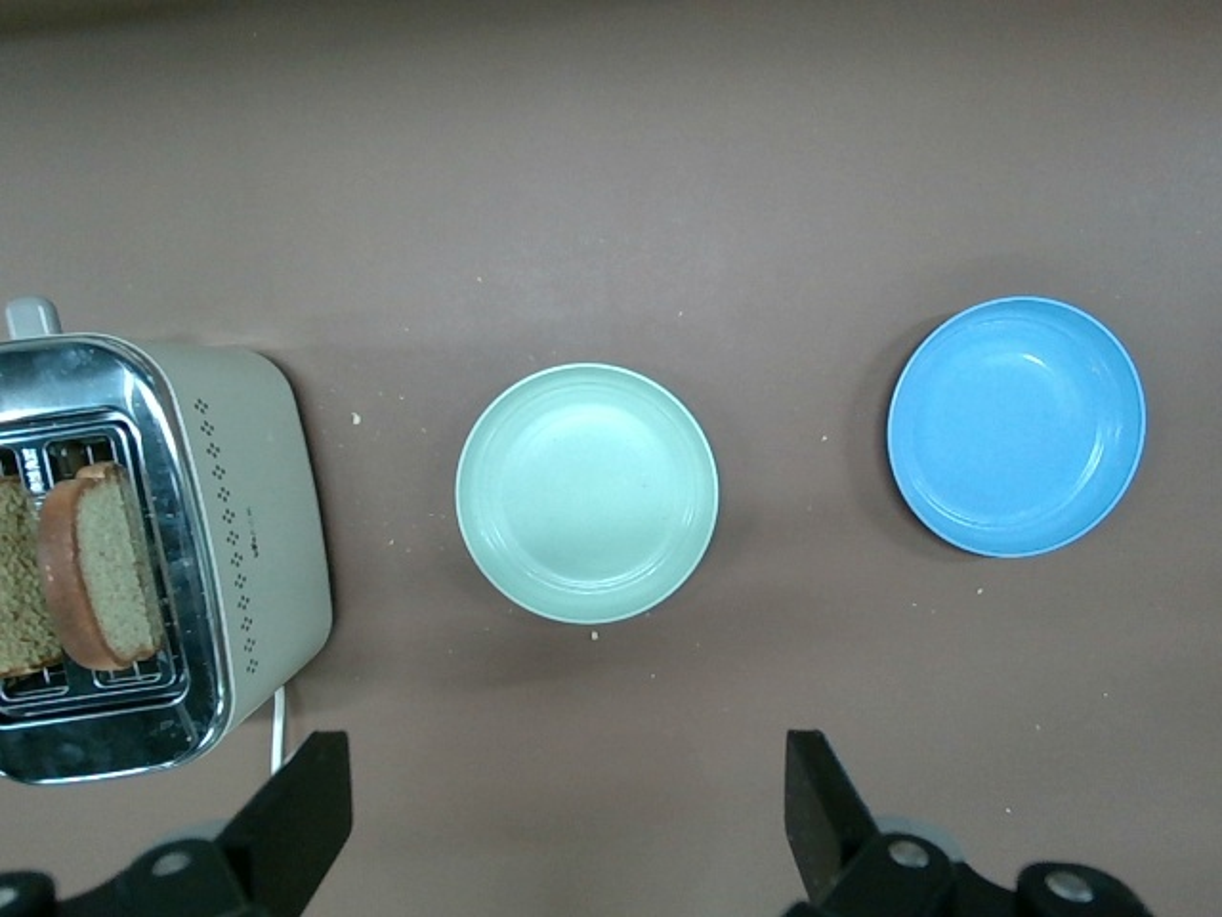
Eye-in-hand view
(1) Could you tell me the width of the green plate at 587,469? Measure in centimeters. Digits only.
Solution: 19.8
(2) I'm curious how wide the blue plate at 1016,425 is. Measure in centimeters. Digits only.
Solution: 19.4
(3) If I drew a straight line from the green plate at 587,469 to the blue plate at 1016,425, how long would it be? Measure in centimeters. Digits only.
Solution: 33.7
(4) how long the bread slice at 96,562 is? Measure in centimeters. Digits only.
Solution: 10.3
